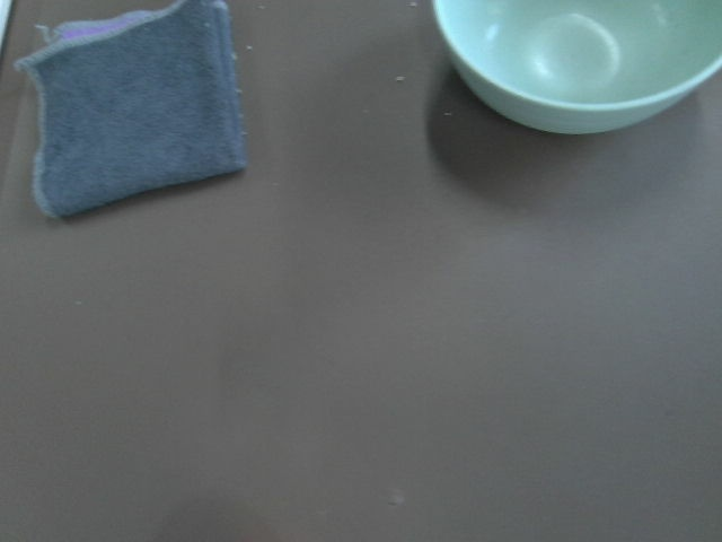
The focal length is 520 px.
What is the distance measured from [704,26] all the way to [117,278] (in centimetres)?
31.9

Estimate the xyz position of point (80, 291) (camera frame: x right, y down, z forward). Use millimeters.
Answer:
(-158, 13, 292)

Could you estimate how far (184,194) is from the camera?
0.978 feet

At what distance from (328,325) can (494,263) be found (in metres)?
0.088

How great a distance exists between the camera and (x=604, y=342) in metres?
0.238

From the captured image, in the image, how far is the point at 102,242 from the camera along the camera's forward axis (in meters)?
0.298

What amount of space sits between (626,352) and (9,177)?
14.23 inches

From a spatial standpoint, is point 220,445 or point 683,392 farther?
point 220,445

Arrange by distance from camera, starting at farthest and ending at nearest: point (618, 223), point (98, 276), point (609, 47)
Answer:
point (98, 276), point (609, 47), point (618, 223)

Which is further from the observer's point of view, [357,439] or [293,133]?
[293,133]

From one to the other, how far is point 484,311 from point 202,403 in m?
0.148

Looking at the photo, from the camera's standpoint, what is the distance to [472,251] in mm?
261

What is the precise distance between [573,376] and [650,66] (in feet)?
0.520

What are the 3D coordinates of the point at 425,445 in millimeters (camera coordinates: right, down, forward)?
(29, 81, 239)

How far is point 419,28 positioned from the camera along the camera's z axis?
0.302 meters

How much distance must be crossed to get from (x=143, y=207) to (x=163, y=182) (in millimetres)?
21

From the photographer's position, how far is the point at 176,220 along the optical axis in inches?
11.59

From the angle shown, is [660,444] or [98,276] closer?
[660,444]

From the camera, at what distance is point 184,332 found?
275 mm

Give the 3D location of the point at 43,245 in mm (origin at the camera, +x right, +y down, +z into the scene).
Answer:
(-187, -14, 305)

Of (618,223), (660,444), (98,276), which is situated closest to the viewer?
(660,444)

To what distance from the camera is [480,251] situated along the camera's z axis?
26.0 centimetres

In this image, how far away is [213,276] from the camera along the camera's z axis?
0.281 metres
